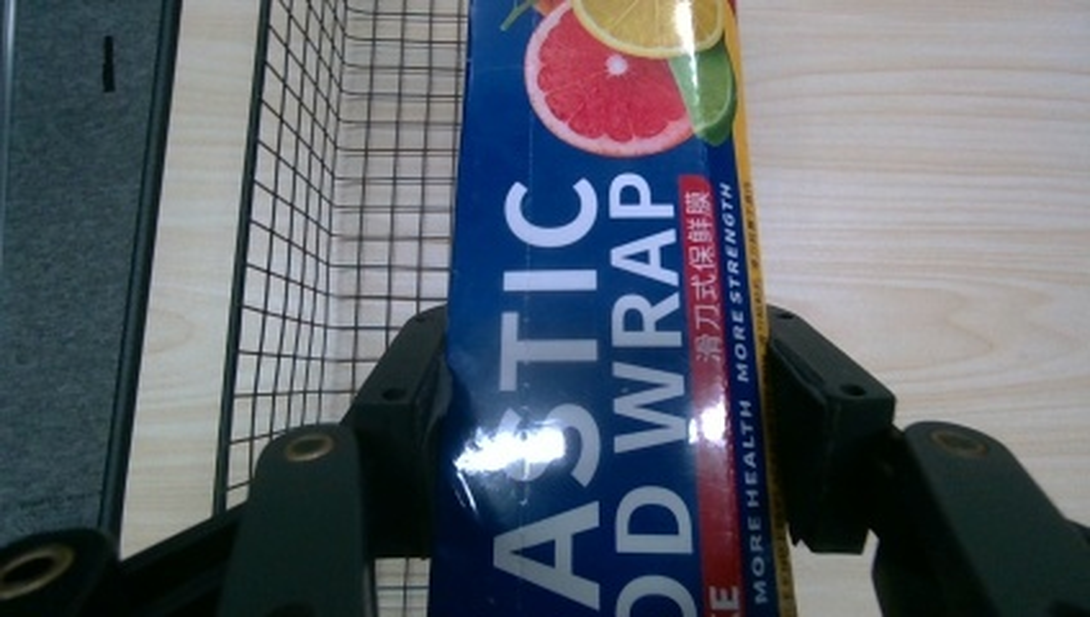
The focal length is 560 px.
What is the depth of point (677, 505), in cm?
7.5
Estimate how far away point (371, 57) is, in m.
0.25
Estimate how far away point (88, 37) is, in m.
0.96
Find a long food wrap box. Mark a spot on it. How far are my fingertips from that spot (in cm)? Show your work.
Where the fingertips would meet: at (595, 340), depth ≈ 11.2 cm
Long food wrap box: at (607, 518), depth ≈ 7.5 cm
Ahead = object depth - fingertip depth = 7.5 - 11.2 = -3.7 cm
Right of the fingertips ≈ -0.2 cm
Down from the fingertips ≈ 2.2 cm
Straight-line distance = sqrt(ahead^2 + right^2 + down^2) = sqrt((-3.7)^2 + (-0.2)^2 + 2.2^2) = 4.3 cm
